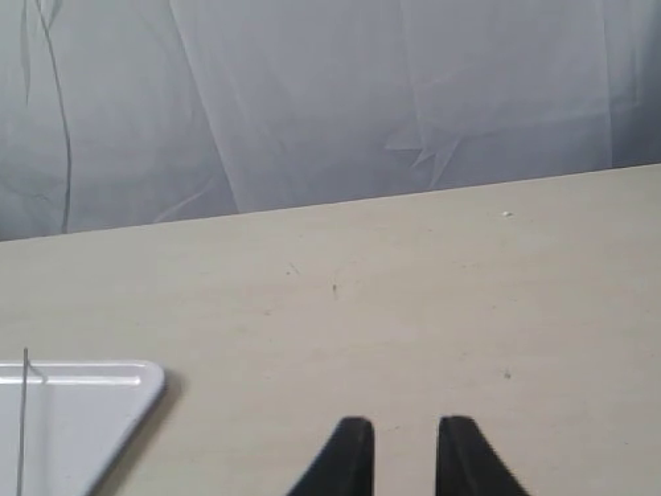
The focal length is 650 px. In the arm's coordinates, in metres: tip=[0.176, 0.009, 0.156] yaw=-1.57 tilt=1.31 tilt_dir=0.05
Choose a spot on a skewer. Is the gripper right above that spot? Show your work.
Skewer: at (19, 492)
Spot straight below the gripper: below the image
Error right in the image: about -0.253 m
Error up in the image: about 0.163 m
Image right, in the arm's axes = (cos(yaw), sin(yaw)) = (cos(-1.57), sin(-1.57)) = (0.001, -1.000)
Image up, in the arm's axes = (-sin(yaw), cos(yaw)) = (1.000, 0.001)
Move = error right * image right + error up * image up = -0.253 * (0.001, -1.000) + 0.163 * (1.000, 0.001) = (0.163, 0.253) m
Goal = tip + move = (0.176, 0.009) + (0.163, 0.253) = (0.339, 0.262) m
Distance to move = sqrt(0.163^2 + 0.253^2) = 0.301 m
Lined up (within 0.02 m)? 0.301 >= 0.02, so no
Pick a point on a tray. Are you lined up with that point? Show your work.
Tray: at (81, 398)
Spot straight below the gripper: below the image
Error right in the image: about -0.252 m
Error up in the image: about 0.244 m
Image right, in the arm's axes = (cos(yaw), sin(yaw)) = (cos(-1.57), sin(-1.57)) = (0.001, -1.000)
Image up, in the arm's axes = (-sin(yaw), cos(yaw)) = (1.000, 0.001)
Move = error right * image right + error up * image up = -0.252 * (0.001, -1.000) + 0.244 * (1.000, 0.001) = (0.244, 0.252) m
Goal = tip + move = (0.176, 0.009) + (0.244, 0.252) = (0.420, 0.261) m
Distance to move = sqrt(0.244^2 + 0.252^2) = 0.351 m
Lined up (within 0.02 m)? 0.351 >= 0.02, so no
